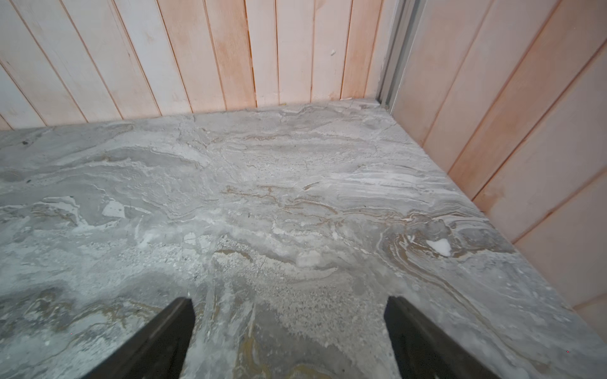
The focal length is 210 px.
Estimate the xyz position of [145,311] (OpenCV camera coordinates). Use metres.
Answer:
(-0.121, 0.095, 0.175)

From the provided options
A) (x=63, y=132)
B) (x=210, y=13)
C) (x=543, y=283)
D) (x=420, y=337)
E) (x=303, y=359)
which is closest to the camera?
(x=420, y=337)

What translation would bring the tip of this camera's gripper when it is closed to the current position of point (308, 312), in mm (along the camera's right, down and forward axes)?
(12, 43, 76)

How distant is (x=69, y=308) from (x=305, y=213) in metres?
0.22

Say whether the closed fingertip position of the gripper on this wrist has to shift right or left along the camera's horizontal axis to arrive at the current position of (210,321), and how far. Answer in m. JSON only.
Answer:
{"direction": "left", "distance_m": 0.066}

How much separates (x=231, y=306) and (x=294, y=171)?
16.9 cm

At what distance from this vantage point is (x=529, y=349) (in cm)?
15.2

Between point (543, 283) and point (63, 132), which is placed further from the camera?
point (63, 132)

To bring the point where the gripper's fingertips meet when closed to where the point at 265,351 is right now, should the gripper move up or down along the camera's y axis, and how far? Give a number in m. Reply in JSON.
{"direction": "down", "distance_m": 0.061}

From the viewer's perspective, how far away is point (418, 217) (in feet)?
0.77

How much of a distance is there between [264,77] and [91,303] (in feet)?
1.24

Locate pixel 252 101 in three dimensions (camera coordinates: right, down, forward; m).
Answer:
(-0.080, -0.159, 0.422)

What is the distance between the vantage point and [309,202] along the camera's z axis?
25.1cm

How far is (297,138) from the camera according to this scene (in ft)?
1.13

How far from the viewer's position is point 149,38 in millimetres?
352

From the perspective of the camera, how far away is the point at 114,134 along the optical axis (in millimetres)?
362

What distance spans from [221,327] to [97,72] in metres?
0.46

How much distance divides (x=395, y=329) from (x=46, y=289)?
0.925ft

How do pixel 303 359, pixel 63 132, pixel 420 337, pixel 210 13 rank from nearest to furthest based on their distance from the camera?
1. pixel 420 337
2. pixel 303 359
3. pixel 210 13
4. pixel 63 132

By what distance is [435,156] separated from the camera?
0.34 meters

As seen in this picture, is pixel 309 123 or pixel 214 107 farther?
pixel 214 107

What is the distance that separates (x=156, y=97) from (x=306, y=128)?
294mm

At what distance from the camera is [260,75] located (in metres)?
0.40

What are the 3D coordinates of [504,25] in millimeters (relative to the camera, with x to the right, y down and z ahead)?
(242, -172, 241)

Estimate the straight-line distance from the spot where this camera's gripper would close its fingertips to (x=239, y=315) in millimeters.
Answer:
99

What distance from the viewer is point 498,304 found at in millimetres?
172

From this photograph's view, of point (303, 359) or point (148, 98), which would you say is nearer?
point (303, 359)
